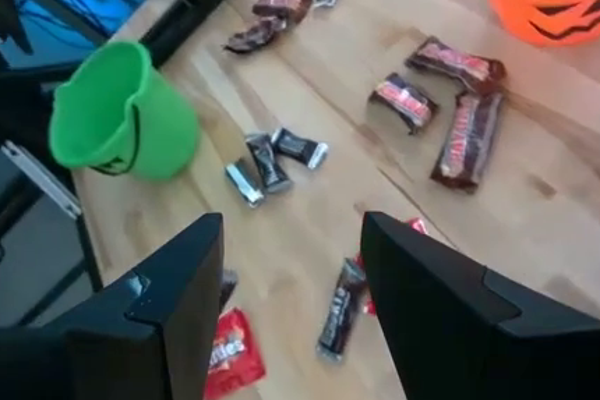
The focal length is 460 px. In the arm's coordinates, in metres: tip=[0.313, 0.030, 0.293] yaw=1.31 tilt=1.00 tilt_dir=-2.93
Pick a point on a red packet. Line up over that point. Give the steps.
Red packet: pixel (237, 370)
Going straight down, the gripper lands at: (518, 348)
Offset right in the image ≈ -0.244 m
Offset up in the image ≈ -0.007 m
Image right, in the arm's axes = (cos(yaw), sin(yaw)) = (cos(1.31), sin(1.31)) = (0.258, 0.966)
Image up, in the arm's axes = (-sin(yaw), cos(yaw)) = (-0.966, 0.258)
Move = offset right × image right + offset up × image up = -0.244 × (0.258, 0.966) + (-0.007) × (-0.966, 0.258) = (-0.056, -0.238) m
Target = tip + move = (0.313, 0.030) + (-0.056, -0.238) = (0.257, -0.208) m
Distance to move = √((-0.056)² + (-0.238)²) = 0.244 m
Lined up before the move (within 0.02 m)? 0.244 ≥ 0.02, so no
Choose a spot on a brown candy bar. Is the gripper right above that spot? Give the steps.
Brown candy bar: pixel (476, 70)
Going straight down, the gripper lands at: (518, 348)
Offset right in the image ≈ 0.023 m (as if seen from straight overhead; perspective puts the point's pixel left of the landing spot)
Offset up in the image ≈ 0.228 m
Image right, in the arm's axes = (cos(yaw), sin(yaw)) = (cos(1.31), sin(1.31)) = (0.258, 0.966)
Image up, in the arm's axes = (-sin(yaw), cos(yaw)) = (-0.966, 0.258)
Move = offset right × image right + offset up × image up = 0.023 × (0.258, 0.966) + 0.228 × (-0.966, 0.258) = (-0.214, 0.081) m
Target = tip + move = (0.313, 0.030) + (-0.214, 0.081) = (0.099, 0.111) m
Distance to move = √((-0.214)² + 0.081²) = 0.229 m
Lined up (within 0.02 m)? 0.229 ≥ 0.02, so no
